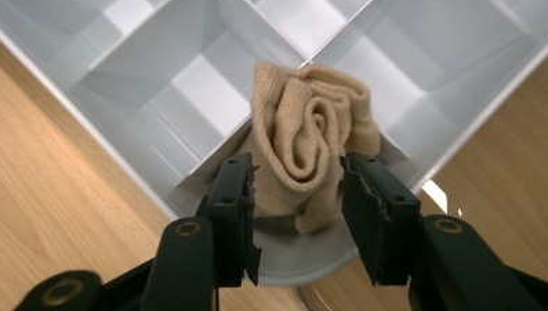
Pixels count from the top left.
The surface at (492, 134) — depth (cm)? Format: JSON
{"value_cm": 18}
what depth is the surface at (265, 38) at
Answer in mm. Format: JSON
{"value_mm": 144}
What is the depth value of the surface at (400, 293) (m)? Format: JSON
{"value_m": 0.17}
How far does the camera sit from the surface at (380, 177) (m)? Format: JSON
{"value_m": 0.08}
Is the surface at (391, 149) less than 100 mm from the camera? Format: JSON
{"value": false}
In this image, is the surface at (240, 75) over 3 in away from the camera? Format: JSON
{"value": true}
